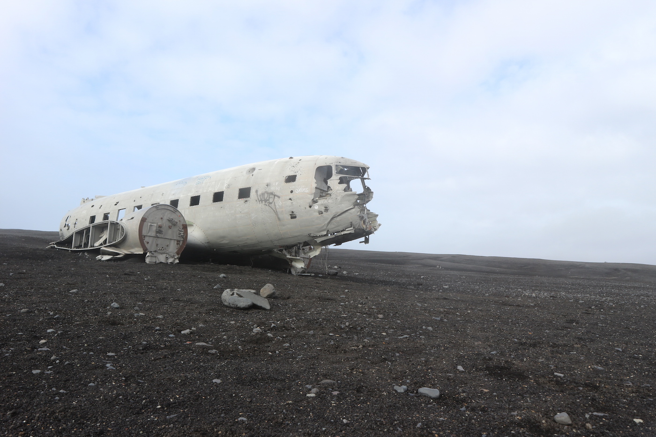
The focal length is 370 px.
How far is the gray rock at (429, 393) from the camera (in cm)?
392.2
